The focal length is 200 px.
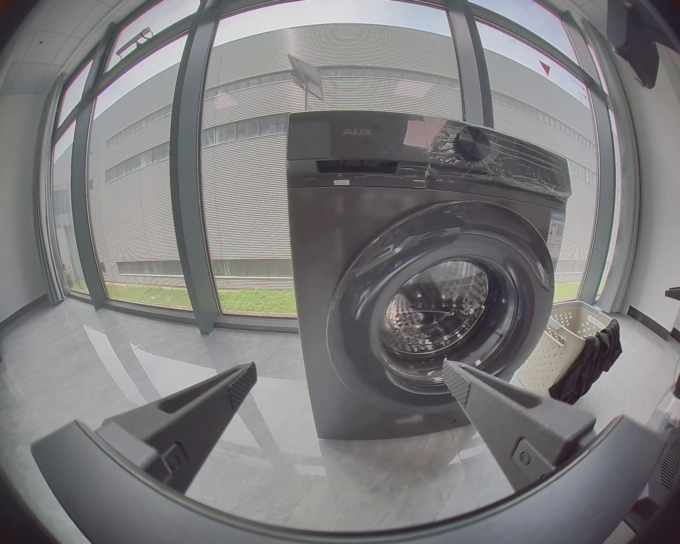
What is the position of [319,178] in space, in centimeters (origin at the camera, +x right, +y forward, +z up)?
(-3.0, 27.4, 13.8)

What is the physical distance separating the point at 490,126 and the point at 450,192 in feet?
2.673

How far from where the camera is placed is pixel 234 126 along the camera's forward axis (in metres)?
0.795

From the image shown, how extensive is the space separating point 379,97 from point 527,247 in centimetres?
92.6

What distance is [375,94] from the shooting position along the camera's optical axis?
0.723m

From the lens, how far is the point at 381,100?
0.733 meters

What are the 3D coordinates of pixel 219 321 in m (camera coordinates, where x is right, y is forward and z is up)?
(-0.737, 1.093, -0.305)

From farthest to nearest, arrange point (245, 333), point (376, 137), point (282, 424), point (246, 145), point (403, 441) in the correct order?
point (245, 333), point (246, 145), point (282, 424), point (403, 441), point (376, 137)

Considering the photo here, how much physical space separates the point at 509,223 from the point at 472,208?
0.076 meters

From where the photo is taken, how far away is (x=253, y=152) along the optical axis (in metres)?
0.846

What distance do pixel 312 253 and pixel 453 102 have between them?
110.3 cm

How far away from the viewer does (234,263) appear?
3.423 feet

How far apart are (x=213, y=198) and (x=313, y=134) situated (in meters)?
0.950

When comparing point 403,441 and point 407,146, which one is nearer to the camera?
point 407,146

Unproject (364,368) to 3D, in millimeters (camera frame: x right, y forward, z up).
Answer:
(46, 359, -187)

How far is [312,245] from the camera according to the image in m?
0.312

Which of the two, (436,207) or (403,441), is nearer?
(436,207)

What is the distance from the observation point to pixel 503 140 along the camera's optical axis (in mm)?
237

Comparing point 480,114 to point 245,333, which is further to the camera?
point 245,333

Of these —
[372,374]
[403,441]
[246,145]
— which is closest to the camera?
[372,374]

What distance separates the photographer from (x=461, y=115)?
0.730m

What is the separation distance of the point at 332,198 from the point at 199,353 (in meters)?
1.082

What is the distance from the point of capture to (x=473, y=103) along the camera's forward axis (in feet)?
2.081
